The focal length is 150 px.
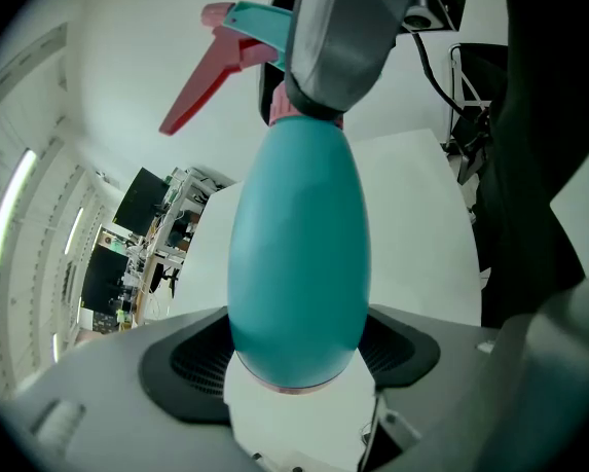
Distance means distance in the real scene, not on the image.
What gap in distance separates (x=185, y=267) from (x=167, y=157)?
162.3 centimetres

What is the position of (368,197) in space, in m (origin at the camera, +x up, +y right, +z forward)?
(0.065, 0.126, 0.244)

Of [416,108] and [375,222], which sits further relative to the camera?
[416,108]

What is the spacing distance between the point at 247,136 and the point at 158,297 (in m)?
3.542

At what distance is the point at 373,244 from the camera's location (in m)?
0.214

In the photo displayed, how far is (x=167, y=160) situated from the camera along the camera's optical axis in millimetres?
1375

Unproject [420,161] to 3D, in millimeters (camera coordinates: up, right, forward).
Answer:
(128, 220, 208)

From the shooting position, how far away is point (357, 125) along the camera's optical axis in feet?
2.708

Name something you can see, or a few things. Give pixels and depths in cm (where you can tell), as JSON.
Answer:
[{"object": "spray bottle", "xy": [298, 250], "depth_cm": 5.5}, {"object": "pink trigger", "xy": [199, 92]}]

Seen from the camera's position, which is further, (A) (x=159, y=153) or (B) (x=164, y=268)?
(B) (x=164, y=268)

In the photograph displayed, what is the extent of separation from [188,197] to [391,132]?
222.0cm

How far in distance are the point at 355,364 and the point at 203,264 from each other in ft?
1.596

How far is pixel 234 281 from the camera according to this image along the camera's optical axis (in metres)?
0.061

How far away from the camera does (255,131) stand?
39.15 inches

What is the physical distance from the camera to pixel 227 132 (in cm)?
101.8

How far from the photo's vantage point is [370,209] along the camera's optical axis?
0.774 ft

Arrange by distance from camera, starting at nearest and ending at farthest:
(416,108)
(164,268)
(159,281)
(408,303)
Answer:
(408,303)
(416,108)
(159,281)
(164,268)

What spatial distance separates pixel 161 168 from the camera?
149.8 centimetres
